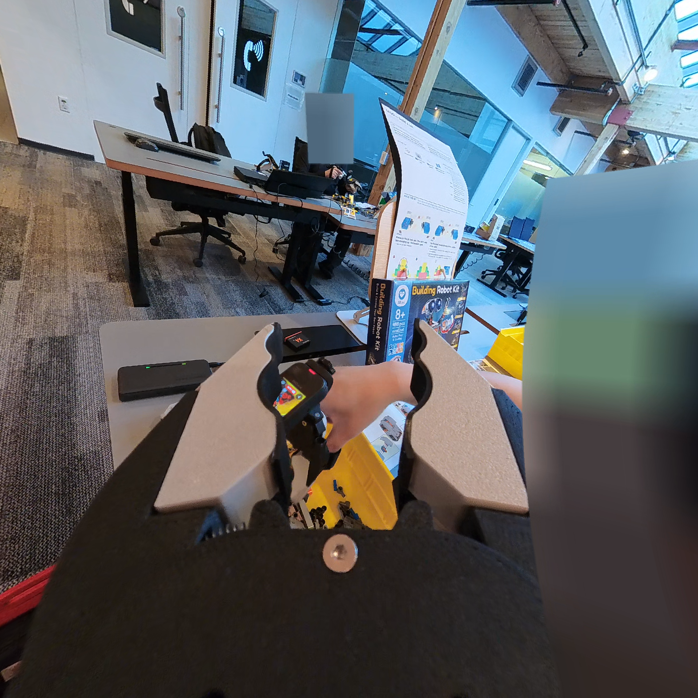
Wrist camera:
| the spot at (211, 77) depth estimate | 3.30 metres |
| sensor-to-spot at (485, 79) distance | 4.69 metres |
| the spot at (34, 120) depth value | 2.88 metres |
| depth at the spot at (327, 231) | 2.11 metres |
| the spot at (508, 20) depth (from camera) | 4.25 metres |
